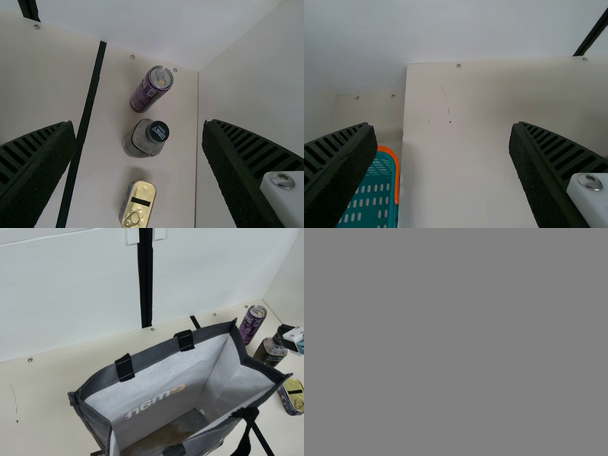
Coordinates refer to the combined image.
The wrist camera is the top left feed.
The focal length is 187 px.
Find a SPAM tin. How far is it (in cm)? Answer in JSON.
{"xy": [137, 205], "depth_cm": 38.8}
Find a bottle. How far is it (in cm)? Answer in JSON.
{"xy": [140, 139], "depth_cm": 34.4}
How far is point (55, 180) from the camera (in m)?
0.09
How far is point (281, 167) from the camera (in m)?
0.07
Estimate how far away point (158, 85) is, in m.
0.37
